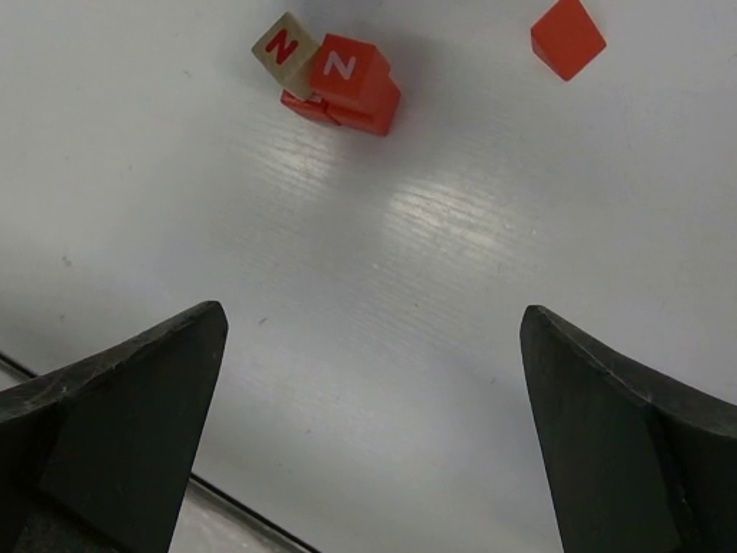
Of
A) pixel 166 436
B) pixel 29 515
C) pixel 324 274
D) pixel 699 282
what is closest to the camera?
pixel 29 515

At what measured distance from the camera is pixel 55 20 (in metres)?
0.421

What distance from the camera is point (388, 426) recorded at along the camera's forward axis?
1.080ft

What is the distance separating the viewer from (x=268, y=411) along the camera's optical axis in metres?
0.354

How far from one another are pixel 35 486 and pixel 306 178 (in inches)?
11.35

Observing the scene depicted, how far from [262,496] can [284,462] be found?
0.026m

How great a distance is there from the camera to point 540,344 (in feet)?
0.424

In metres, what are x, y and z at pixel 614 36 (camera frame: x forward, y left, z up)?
(0.293, -0.134, 0.131)

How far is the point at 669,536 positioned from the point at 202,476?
34.5cm

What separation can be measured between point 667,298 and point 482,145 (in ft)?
0.419

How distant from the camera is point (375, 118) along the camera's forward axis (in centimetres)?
30.9

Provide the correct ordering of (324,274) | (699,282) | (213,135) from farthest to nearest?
(213,135) → (324,274) → (699,282)

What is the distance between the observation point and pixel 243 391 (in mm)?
361

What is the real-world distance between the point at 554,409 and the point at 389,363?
21.4 cm

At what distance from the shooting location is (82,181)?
1.337 feet

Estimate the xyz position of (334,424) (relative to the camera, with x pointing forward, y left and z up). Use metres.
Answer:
(0.340, 0.020, -0.088)

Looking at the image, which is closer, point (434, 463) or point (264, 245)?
point (434, 463)

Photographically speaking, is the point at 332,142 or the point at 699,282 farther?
the point at 332,142

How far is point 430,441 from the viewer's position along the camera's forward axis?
12.64 inches

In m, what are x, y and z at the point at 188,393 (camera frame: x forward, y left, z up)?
(0.128, 0.040, -0.026)

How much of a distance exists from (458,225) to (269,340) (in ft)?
0.449

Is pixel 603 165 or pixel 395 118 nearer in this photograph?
pixel 603 165

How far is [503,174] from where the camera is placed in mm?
311
